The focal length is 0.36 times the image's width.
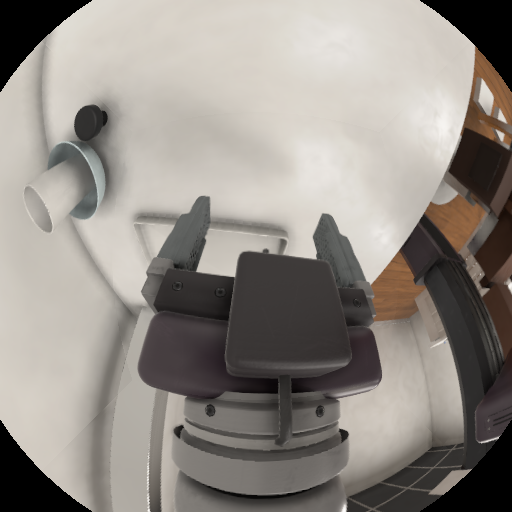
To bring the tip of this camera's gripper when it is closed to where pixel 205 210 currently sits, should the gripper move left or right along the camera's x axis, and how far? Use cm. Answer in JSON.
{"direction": "left", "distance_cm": 4.6}

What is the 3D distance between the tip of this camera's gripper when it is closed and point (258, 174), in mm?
82

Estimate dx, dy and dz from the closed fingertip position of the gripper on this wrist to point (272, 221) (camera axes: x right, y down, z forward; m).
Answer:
(0.015, -0.015, 0.100)

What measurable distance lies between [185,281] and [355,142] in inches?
8.86

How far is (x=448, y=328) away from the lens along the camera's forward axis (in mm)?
220

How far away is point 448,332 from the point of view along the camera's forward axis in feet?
0.715

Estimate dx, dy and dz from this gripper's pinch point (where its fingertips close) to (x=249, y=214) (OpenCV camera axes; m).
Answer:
(-0.017, -0.023, 0.092)

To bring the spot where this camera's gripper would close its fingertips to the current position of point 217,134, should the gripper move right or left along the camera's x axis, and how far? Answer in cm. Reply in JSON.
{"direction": "left", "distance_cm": 5.1}

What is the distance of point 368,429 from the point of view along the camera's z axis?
1.397m

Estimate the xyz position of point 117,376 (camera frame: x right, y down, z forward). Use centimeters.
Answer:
(-45.5, 39.6, 38.5)

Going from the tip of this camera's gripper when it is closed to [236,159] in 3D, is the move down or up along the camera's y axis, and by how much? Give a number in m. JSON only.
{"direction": "up", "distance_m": 0.078}

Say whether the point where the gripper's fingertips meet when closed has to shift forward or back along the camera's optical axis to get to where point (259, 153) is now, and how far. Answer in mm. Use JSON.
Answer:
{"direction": "forward", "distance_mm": 31}

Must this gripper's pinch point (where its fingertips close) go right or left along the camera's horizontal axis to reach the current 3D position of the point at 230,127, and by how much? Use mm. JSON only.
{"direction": "left", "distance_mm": 36}

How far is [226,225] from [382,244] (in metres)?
0.270

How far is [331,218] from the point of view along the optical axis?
14.2 centimetres

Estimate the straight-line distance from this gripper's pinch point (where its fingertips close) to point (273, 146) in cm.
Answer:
9.3

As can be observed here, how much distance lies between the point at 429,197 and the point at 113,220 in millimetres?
543

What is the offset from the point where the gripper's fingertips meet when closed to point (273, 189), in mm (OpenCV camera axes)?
(14, -50, 64)

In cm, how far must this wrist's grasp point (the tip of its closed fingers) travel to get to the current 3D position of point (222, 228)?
10.5

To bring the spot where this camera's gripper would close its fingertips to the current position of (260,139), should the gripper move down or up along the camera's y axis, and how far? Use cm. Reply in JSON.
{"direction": "up", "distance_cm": 9.5}
